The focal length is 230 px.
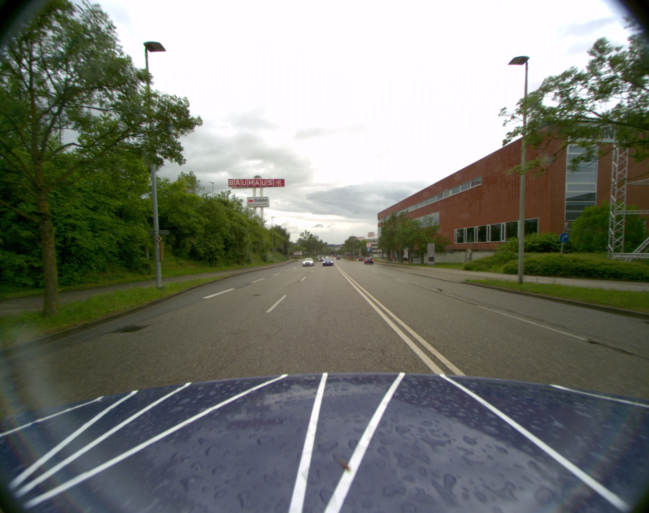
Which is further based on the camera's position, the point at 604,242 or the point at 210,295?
the point at 604,242

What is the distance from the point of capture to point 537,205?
2601cm

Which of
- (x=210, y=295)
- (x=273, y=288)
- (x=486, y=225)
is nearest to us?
(x=210, y=295)

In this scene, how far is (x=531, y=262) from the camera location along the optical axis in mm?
15485

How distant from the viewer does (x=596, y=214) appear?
57.0 feet

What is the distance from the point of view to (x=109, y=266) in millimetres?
14445

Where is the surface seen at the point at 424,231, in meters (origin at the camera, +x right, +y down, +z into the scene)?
(14.95, -4.13, 34.63)

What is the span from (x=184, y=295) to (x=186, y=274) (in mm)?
9450

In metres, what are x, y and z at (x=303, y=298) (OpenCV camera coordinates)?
(-0.92, 1.62, 9.33)

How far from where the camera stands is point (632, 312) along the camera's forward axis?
20.3 ft

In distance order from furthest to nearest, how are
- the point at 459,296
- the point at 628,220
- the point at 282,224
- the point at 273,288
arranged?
the point at 282,224 → the point at 628,220 → the point at 273,288 → the point at 459,296

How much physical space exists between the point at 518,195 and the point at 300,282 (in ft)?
99.8

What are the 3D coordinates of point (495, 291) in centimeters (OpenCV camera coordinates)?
(810, 155, 1089)

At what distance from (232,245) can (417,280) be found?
73.8ft

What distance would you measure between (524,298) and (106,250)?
20.1 meters

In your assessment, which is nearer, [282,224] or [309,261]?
[309,261]

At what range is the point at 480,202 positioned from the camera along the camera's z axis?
114ft

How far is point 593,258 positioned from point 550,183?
532 inches

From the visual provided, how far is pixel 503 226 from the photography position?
30.7 m

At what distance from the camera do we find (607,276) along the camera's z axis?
39.9 feet

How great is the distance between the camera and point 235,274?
66.8ft

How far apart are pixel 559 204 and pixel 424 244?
1563 centimetres

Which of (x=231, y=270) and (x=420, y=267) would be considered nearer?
(x=231, y=270)
